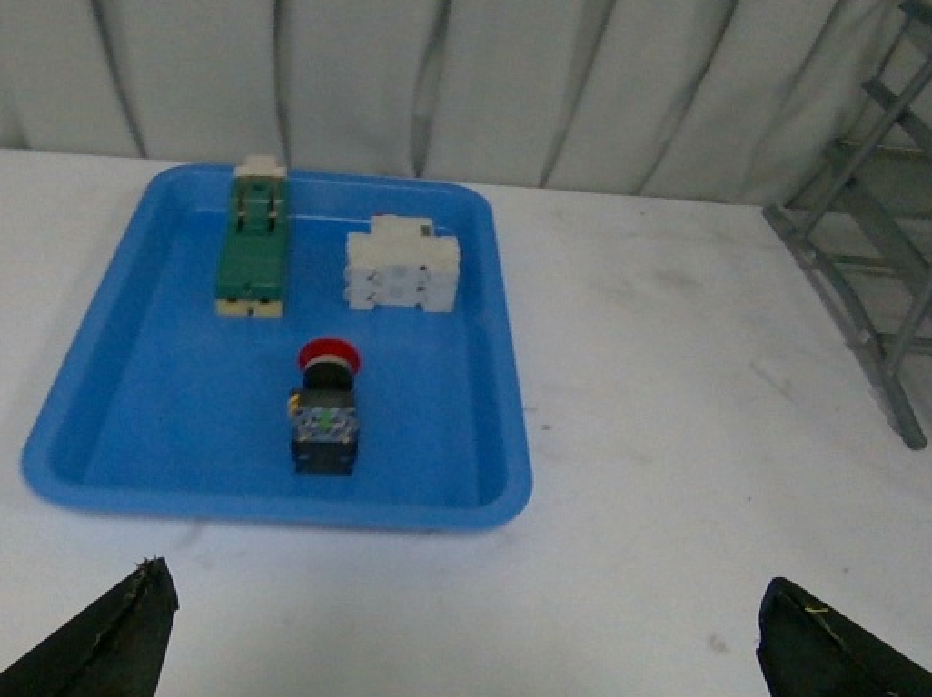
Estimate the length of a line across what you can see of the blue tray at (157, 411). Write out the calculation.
Real size ~ 26.1 cm
Edges: (79, 332), (515, 363)
Size in pixels = sqrt((515 - 79)**2 + (363 - 332)**2) = 437 px
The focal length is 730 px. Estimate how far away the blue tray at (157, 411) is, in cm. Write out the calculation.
Depth = focal length * real size / size in pixels = 730 * 26.1 / 437 = 43.6 cm
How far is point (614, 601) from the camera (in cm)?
37.2
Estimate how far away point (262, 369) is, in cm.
46.4
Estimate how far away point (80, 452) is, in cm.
39.2
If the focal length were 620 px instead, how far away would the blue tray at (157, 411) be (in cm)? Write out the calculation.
Depth = focal length * real size / size in pixels = 620 * 26.1 / 437 = 37.0 cm
